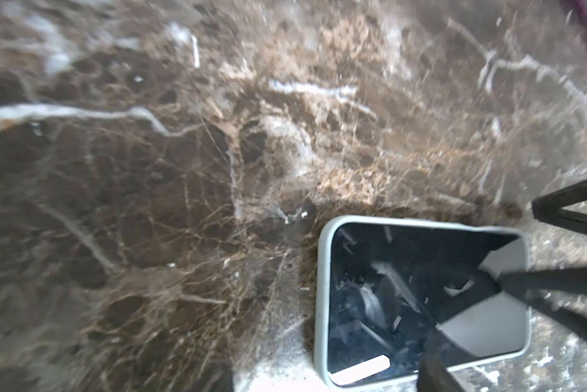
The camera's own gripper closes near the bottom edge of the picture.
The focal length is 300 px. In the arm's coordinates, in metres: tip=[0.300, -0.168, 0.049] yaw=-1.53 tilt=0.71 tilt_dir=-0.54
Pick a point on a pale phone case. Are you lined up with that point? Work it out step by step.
Pale phone case: pixel (321, 291)
Spot straight below the gripper: (283, 342)
Gap right in the image ≈ 0.015 m
Gap up in the image ≈ 0.020 m
Image right, in the arm's axes = (cos(yaw), sin(yaw)) = (cos(-1.53), sin(-1.53)) = (0.041, -0.999)
Image up, in the arm's axes = (-sin(yaw), cos(yaw)) = (0.999, 0.041)
Move = gap right × image right + gap up × image up = 0.015 × (0.041, -0.999) + 0.020 × (0.999, 0.041) = (0.021, -0.014) m
New position = tip + move = (0.300, -0.168) + (0.021, -0.014) = (0.321, -0.182) m
Length of the move = √(0.021² + (-0.014)²) = 0.025 m
Lined up (within 0.02 m)? 0.025 ≥ 0.02, so no
